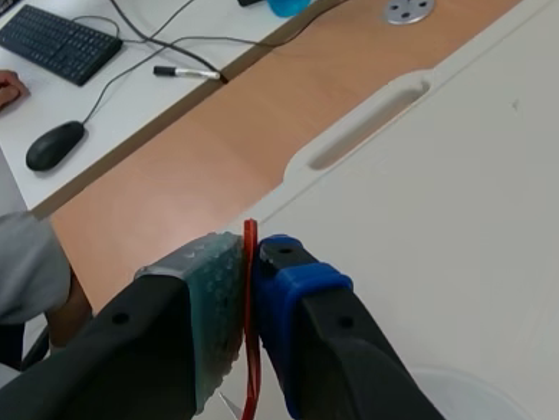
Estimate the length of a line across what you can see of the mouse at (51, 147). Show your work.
Physical span ≈ 10.7 cm
Edge pixels: (30, 169), (78, 121)
Apparent span = √((78 − 30)² + (169 − 121)²) = 68 px
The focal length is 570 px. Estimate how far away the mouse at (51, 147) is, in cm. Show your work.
Depth = focal length × physical span / apparent span = 570 × 10.7 / 68 = 89.7 cm
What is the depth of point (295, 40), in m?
0.872
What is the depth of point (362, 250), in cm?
33.8
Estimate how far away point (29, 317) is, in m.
1.137
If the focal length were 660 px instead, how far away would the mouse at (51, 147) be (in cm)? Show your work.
Depth = focal length × physical span / apparent span = 660 × 10.7 / 68 = 103.9 cm
